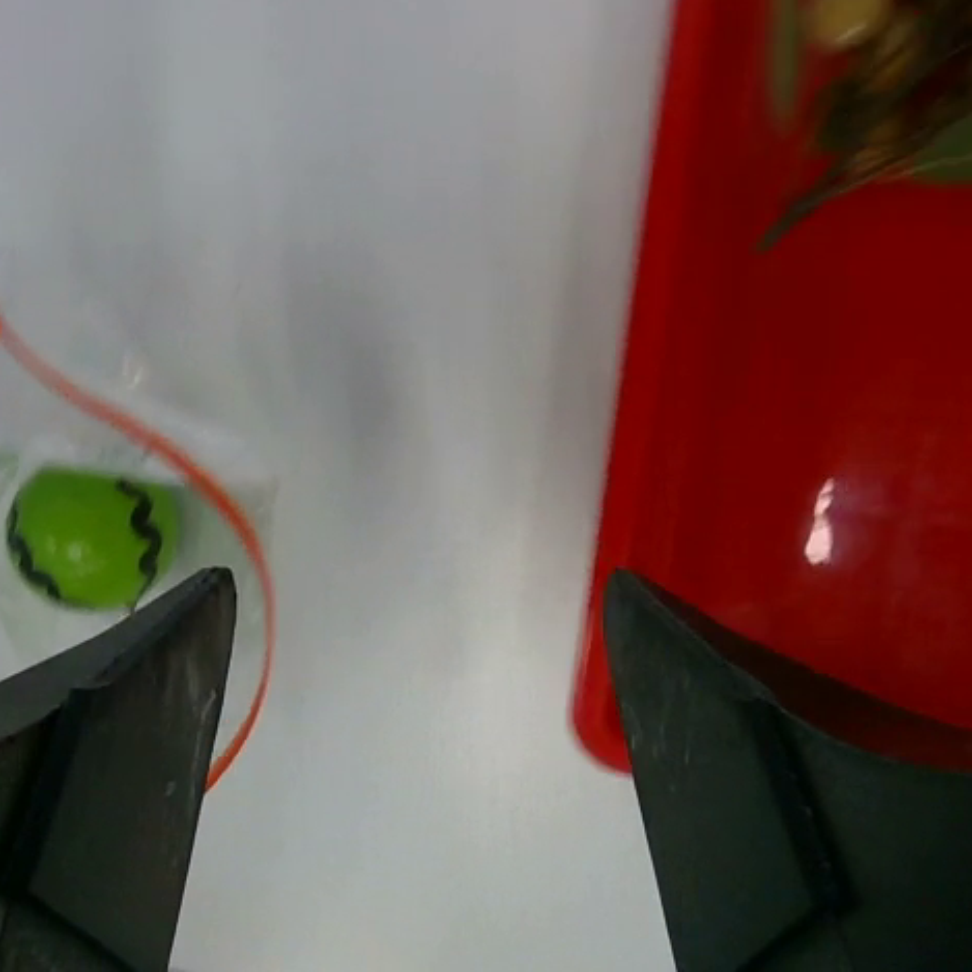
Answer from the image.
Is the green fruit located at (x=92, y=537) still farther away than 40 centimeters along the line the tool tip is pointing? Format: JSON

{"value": false}

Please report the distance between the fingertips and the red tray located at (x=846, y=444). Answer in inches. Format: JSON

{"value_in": 9.5}

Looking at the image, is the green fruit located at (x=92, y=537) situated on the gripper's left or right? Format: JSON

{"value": "left"}

